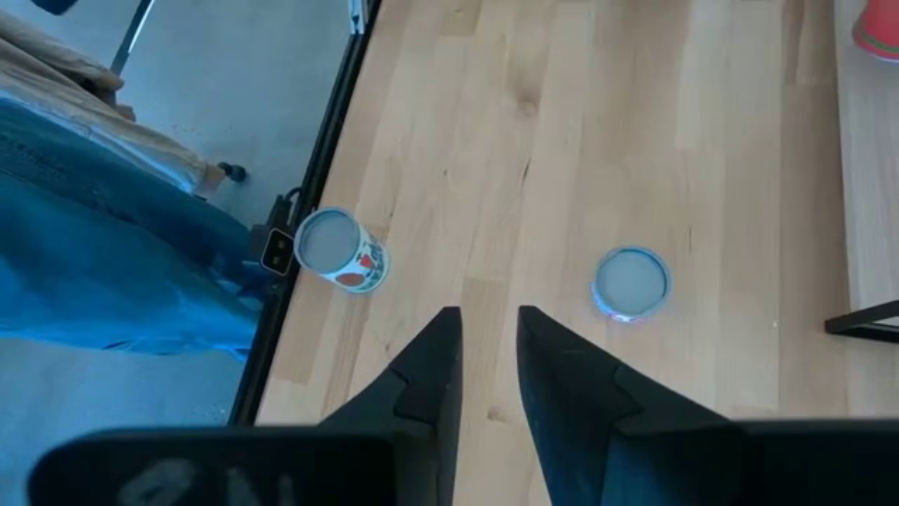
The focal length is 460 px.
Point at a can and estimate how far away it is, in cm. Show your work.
Pixel: (631, 281)
Endpoints: (592, 284), (670, 284)
Span in the image = 670 - 592 = 78 px
True span: about 6.7 cm
Depth = focal length * true span / span in the image = 460 * 6.7 / 78 = 39.5 cm
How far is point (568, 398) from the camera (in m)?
0.076
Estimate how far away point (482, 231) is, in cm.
48.1
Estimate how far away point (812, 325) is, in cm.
38.2
